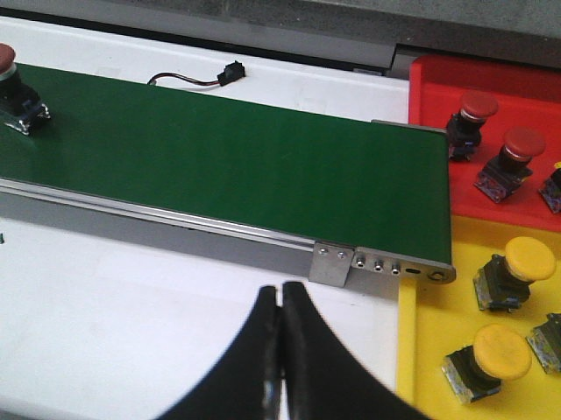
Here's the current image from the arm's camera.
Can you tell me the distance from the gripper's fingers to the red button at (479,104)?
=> 40.7 centimetres
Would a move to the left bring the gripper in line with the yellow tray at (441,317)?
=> No
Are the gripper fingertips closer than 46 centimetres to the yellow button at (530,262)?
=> Yes
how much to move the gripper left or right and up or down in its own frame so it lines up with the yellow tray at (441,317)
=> 14.1 centimetres to the right, 16.4 centimetres down
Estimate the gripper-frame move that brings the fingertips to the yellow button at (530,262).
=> 19.2 centimetres to the right, 9.3 centimetres down, 20.3 centimetres forward
